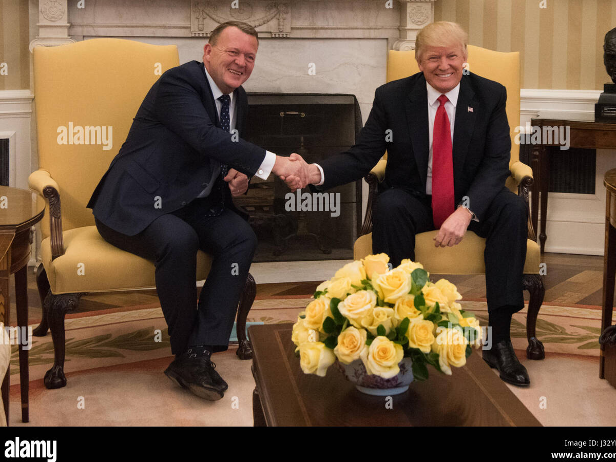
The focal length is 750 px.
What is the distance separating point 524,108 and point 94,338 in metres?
2.81

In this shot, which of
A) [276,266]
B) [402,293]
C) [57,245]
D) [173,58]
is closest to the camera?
[402,293]

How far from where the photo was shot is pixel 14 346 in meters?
2.89

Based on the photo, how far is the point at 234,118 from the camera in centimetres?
280

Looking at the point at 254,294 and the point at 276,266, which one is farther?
the point at 276,266

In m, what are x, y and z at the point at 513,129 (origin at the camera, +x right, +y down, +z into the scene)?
(0.84, -0.42, 3.08)

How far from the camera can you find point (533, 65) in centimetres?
440

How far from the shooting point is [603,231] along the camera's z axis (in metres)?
4.44

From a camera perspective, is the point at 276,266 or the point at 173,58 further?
the point at 276,266

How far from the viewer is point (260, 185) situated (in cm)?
426

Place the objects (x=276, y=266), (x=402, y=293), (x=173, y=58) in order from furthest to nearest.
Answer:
(x=276, y=266), (x=173, y=58), (x=402, y=293)

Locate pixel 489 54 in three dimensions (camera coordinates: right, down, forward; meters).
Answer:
(0.76, -0.74, 3.14)

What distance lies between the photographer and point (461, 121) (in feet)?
9.00

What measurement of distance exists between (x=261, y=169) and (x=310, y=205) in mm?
1727

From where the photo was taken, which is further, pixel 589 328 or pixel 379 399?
pixel 589 328

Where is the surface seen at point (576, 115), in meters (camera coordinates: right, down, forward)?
(1.54, -0.67, 4.32)

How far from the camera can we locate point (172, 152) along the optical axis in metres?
2.61

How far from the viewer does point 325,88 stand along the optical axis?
14.2ft

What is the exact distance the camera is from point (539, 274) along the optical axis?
2666 millimetres

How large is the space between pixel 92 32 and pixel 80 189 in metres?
1.55

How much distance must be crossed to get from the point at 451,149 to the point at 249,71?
2.56ft

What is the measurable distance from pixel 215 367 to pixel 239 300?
10.1 inches

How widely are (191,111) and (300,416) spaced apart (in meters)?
1.40
